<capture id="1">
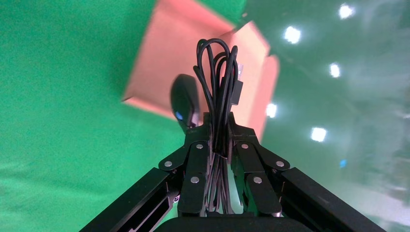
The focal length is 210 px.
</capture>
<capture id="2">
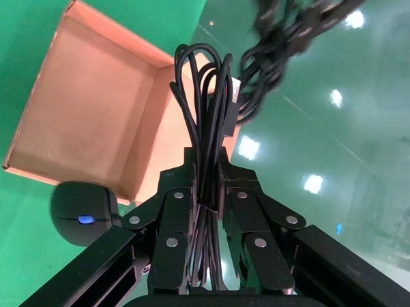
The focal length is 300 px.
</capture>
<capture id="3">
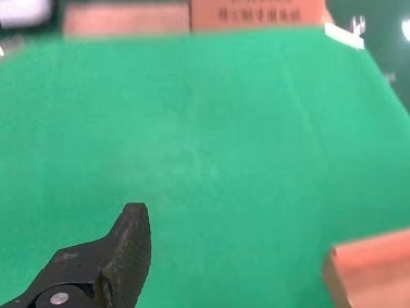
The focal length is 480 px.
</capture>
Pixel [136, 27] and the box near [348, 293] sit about 1.892 metres from each other.
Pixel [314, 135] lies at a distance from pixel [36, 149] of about 0.355 metres.
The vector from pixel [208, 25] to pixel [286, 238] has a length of 1.129 metres.
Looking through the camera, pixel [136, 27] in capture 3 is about 2.145 metres away.
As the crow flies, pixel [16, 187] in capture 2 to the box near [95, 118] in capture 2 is 0.147 metres.
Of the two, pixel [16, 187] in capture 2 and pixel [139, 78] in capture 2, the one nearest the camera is pixel [16, 187] in capture 2.
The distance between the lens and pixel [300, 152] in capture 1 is 0.677 metres.
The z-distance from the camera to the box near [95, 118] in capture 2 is 0.450 metres.
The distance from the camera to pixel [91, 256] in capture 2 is 0.083 metres.
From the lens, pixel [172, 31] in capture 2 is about 0.536 metres away.
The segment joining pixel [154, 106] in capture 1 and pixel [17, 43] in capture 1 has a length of 0.230 metres.
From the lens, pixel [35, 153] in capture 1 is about 0.337 metres away.
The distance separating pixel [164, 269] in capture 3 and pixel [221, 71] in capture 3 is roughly 0.362 metres.
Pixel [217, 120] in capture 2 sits 0.149 metres from the camera.
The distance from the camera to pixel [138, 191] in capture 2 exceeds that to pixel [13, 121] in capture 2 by 0.065 metres.
